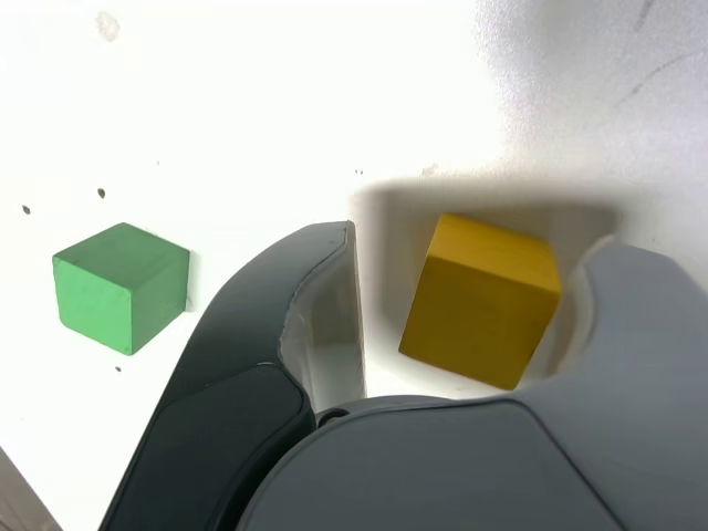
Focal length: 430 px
Input: how far is the green cube at x=122, y=288 from the yellow cube at x=486, y=304 in real life
Give it in inches.
Output: 5.6 inches.
Input: Depth ordering question: the yellow cube at x=486, y=304 in front of the green cube at x=122, y=288 relative to the camera? Reply YES or NO.
Output: YES.
Input: Report the depth value at the surface at x=377, y=95. Give it in inches.
Output: 5.9 inches.
Input: So how far away from us is the surface at x=92, y=264 in this picture? Give it in inches.
Output: 7.1 inches.
Input: Tell me the distance from the viewpoint to the surface at x=125, y=249. Give it in inches.
Output: 7.7 inches.
Input: Depth to the surface at x=235, y=407, please. Give it in inches.
Output: 2.7 inches.
Input: What's the camera depth reading for the surface at x=195, y=357? Give it in inches.
Output: 3.0 inches.
Input: How far apart, point to point, are the surface at x=106, y=209 and the surface at x=166, y=343? Give it in inches.
Output: 3.2 inches.
